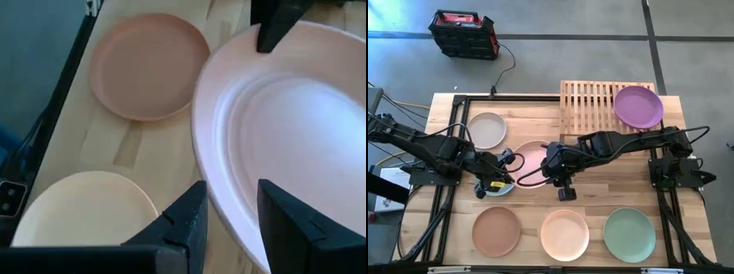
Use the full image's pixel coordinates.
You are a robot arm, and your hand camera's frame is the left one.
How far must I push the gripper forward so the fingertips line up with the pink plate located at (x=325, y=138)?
The pink plate located at (x=325, y=138) is 0.078 m ahead.
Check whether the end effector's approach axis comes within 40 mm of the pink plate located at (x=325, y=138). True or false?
False
